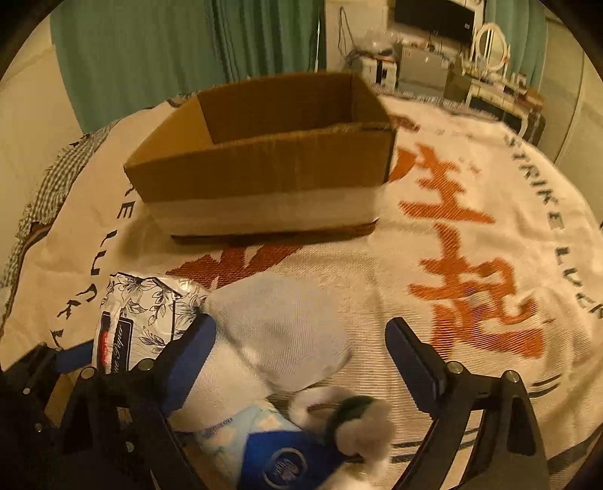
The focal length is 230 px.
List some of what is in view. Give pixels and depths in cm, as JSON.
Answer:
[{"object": "open brown cardboard box", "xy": [264, 177], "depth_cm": 15.2}, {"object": "fluffy toy", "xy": [358, 426], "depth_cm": 8.0}, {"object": "white knitted sock", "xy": [286, 332], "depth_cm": 10.9}, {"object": "small tissue packet", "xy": [279, 452], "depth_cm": 8.4}]

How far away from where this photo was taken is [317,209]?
17.9 cm

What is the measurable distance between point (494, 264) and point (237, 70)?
7.448 ft

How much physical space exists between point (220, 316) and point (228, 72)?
2249 millimetres

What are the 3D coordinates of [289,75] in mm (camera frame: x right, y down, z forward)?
(-15, -223, 229)

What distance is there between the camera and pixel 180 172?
0.145 meters

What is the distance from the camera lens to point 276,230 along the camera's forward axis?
198 mm

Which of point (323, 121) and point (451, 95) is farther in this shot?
point (451, 95)

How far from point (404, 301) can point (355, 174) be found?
10.3 cm

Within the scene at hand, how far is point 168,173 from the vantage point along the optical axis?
0.145 m

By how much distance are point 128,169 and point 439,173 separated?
1.187 feet

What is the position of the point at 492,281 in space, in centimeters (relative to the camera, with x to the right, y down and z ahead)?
(19.3, 2.9, 17.5)

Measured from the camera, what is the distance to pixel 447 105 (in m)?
0.414

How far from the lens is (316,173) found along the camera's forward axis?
0.151m

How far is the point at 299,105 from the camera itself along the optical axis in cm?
26.4

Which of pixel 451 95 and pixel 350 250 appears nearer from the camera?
pixel 350 250

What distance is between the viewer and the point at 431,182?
261 mm

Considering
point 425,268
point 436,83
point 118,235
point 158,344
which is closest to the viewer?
point 158,344
